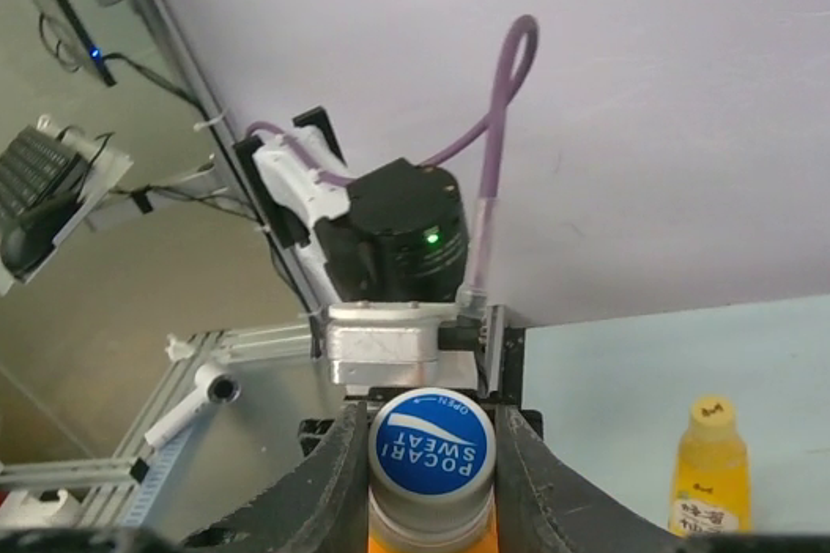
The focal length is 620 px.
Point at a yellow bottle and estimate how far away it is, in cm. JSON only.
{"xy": [709, 470], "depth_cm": 45.7}
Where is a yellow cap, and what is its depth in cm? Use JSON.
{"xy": [711, 413], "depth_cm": 43.6}
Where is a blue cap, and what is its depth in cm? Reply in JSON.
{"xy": [432, 445], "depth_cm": 12.5}
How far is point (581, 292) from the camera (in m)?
0.906
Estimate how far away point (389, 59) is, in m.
0.718
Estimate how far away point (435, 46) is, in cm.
70.1
